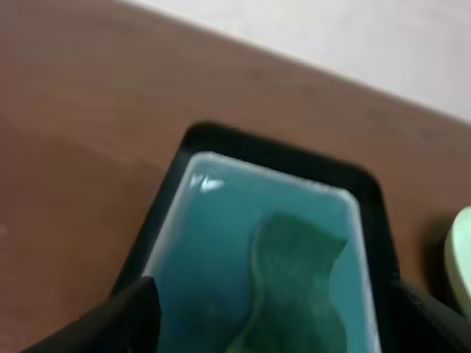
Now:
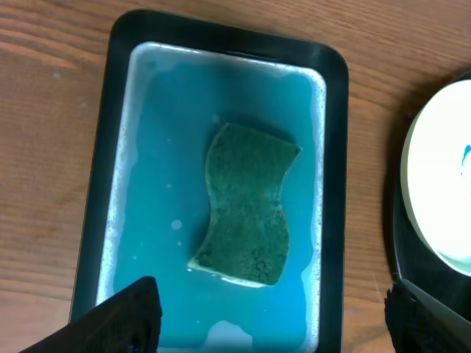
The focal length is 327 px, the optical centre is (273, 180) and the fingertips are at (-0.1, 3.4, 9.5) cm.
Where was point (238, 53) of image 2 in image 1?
[280, 172]
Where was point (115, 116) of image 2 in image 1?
[168, 199]
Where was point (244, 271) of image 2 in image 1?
out of view
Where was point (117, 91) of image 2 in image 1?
[173, 182]
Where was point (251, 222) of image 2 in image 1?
[303, 305]
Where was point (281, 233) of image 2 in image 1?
[336, 325]
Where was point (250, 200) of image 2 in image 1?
[300, 284]
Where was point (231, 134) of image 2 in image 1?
[280, 219]
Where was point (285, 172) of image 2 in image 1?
[333, 264]
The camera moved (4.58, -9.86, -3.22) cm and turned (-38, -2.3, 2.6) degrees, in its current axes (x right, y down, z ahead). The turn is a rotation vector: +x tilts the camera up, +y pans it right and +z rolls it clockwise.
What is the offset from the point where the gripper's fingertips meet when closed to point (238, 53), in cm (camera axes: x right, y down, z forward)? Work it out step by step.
Same point in image 1: (280, 172)
Lens distortion: small
With the camera's turn undone = (280, 172) rotated by (38, 2.3, -2.6) degrees = (291, -90)
Disparity in y = -90 - 53 = -143 px
Pixels from centre = -90 - 180 = -270 px
Depth = (focal length × move down - pixels from centre × move ahead) / disparity = (327 × (-9.86) - (-270) × (-3.22)) / (-143) = (-3224.22 - 869.4) / (-143) = -4093.62 / (-143) = 28.6 cm
Right of the camera ≈ -3.2 cm
Down from the camera ≈ -11.2 cm
Offset = (right, down, depth) - fingertips = (-3.2, -11.2, 28.6) - (-0.1, 3.4, 9.5) = (-3.1, -14.6, 19.1) cm
Is that point where the fingertips would close? no
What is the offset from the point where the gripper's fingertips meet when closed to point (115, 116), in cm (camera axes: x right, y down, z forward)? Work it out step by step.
Same point in image 1: (168, 199)
Lens distortion: small
With the camera's turn undone = (168, 199) rotated by (38, 2.3, -2.6) degrees = (158, -38)
Disparity in y = -38 - 116 = -154 px
Pixels from centre = -38 - 180 = -218 px
Depth = (focal length × move down - pixels from centre × move ahead) / disparity = (327 × (-9.86) - (-218) × (-3.22)) / (-154) = (-3224.22 - 701.96) / (-154) = -3926.18 / (-154) = 25.5 cm
Right of the camera ≈ -12.5 cm
Down from the camera ≈ -5.0 cm
Offset = (right, down, depth) - fingertips = (-12.5, -5.0, 25.5) - (-0.1, 3.4, 9.5) = (-12.4, -8.4, 16.0) cm
Is that point where the fingertips would close? no
